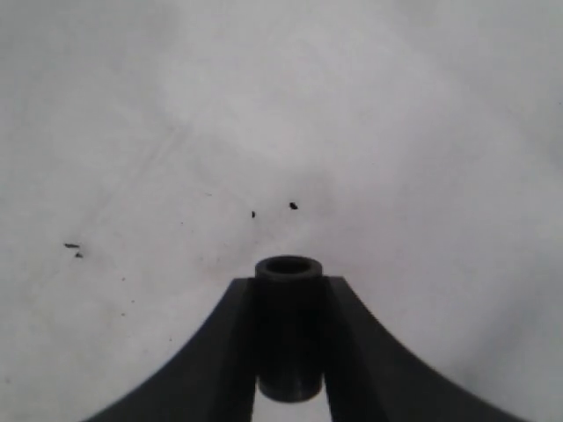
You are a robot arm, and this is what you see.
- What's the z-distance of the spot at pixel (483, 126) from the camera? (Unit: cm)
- 26.2 cm, roughly.
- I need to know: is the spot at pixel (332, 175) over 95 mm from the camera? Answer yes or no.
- Yes.
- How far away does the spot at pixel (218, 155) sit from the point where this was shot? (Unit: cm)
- Approximately 22.4 cm.
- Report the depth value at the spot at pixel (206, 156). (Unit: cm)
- Around 22.3 cm.
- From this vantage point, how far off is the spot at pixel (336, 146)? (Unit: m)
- Around 0.239 m.
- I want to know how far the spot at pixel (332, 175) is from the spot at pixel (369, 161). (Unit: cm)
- Straight line: 2.4 cm.
